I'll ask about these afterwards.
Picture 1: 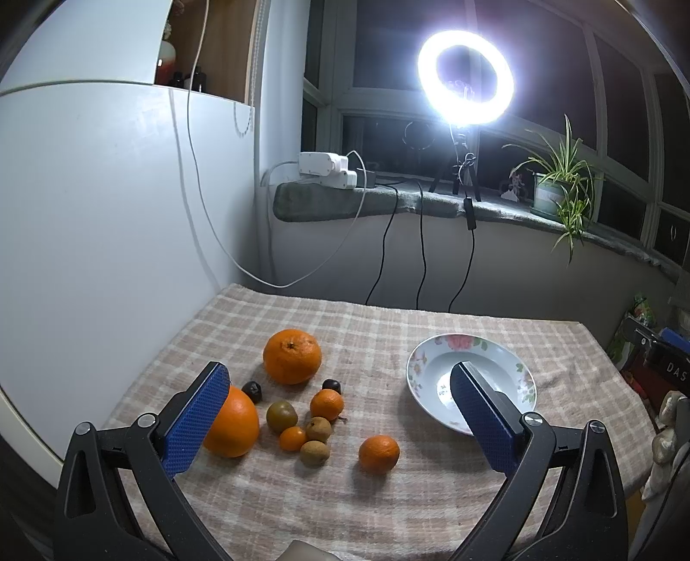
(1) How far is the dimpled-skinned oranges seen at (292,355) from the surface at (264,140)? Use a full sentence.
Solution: Measured point to point, the dimpled-skinned oranges seen at (292,355) and the surface at (264,140) are 52.6 cm apart.
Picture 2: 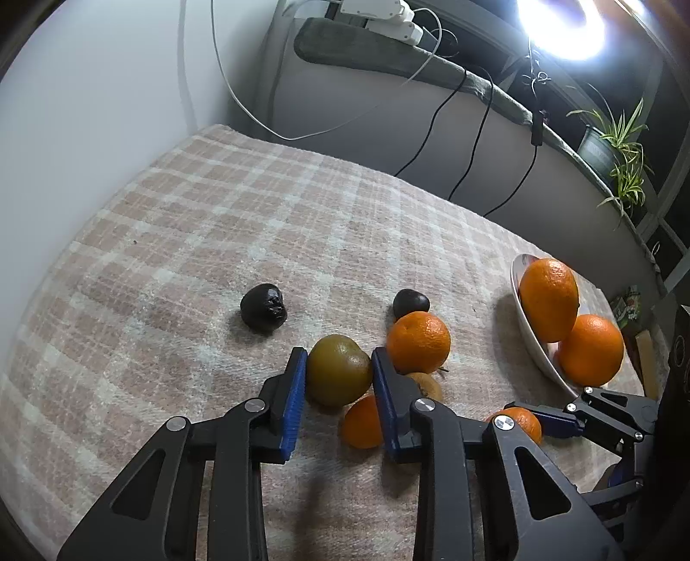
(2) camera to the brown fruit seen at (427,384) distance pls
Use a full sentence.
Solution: The camera depth at the brown fruit seen at (427,384) is 12.0 cm.
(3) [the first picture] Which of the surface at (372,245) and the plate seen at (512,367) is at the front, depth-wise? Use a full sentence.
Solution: Looking at the surface at (372,245) and the plate seen at (512,367), the camera sits closer to the plate seen at (512,367).
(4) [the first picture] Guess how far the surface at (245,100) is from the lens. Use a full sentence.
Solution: The surface at (245,100) has a depth from the camera of 44.9 cm.
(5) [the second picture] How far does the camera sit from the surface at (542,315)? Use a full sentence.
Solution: The surface at (542,315) lies at roughly 16.4 cm from the camera.
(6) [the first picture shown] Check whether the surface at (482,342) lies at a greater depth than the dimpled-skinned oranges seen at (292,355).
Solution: Yes
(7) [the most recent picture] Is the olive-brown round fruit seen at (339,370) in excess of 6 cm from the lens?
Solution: Yes
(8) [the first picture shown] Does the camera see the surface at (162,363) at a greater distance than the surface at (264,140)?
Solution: No
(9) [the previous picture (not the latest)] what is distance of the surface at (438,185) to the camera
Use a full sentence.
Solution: Along the camera's viewing axis, the surface at (438,185) is 59.0 cm out.
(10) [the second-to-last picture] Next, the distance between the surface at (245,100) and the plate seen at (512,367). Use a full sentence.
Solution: Taking depth into account, the surface at (245,100) and the plate seen at (512,367) are 70.0 cm apart.
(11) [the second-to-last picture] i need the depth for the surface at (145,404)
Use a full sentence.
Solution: Seen from the camera, the surface at (145,404) lies at a depth of 23.9 cm.
